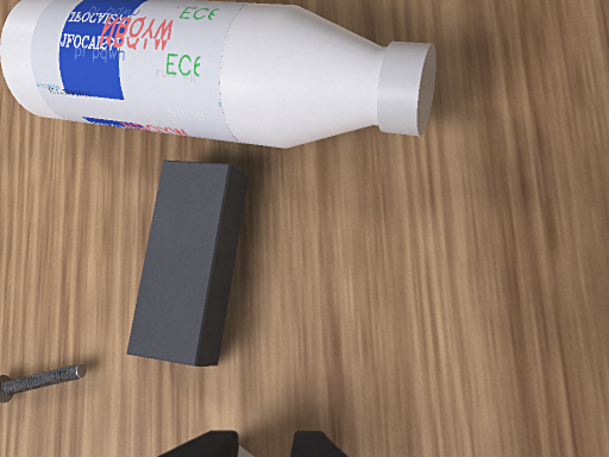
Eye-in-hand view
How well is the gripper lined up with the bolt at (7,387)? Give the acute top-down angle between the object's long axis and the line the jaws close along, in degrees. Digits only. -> 12
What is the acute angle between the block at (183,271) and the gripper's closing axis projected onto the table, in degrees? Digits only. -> 82
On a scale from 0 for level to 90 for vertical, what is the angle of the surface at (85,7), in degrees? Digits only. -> 27
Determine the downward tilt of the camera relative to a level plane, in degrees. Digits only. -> 69
